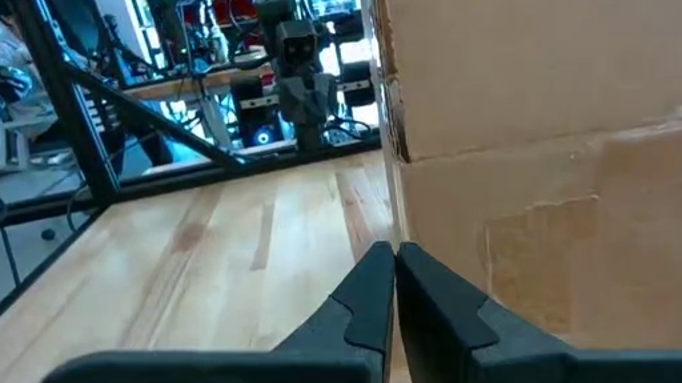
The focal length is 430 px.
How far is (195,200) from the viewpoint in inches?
26.13

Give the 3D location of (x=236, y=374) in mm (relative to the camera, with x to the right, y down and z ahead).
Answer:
(-8, 14, 34)

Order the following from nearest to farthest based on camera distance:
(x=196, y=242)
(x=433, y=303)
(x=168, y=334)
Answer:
(x=433, y=303) → (x=168, y=334) → (x=196, y=242)

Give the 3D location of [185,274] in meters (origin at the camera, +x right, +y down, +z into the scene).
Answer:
(-0.161, 0.087, 0.460)

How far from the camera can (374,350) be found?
0.058 metres

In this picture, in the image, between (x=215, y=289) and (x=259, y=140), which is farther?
(x=259, y=140)

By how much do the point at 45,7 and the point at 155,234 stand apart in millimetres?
343

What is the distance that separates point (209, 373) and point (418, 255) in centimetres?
6.6

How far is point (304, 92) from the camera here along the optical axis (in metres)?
0.553

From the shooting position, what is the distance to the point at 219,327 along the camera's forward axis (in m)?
0.368

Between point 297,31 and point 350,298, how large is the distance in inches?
21.05

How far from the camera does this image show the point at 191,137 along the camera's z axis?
2.145 ft

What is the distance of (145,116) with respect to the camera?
0.641 m

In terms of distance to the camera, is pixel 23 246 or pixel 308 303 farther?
pixel 23 246

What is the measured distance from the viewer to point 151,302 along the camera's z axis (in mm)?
423

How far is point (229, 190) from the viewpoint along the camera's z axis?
67.6 cm

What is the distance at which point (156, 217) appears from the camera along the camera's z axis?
620 mm

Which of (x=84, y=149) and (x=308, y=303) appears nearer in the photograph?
(x=308, y=303)

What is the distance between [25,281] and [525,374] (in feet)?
1.970

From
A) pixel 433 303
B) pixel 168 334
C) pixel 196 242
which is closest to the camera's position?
pixel 433 303

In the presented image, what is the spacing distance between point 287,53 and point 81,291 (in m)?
0.363

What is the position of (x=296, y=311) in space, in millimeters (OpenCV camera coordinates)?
(-37, 103, 370)

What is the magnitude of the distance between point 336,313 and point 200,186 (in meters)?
0.681
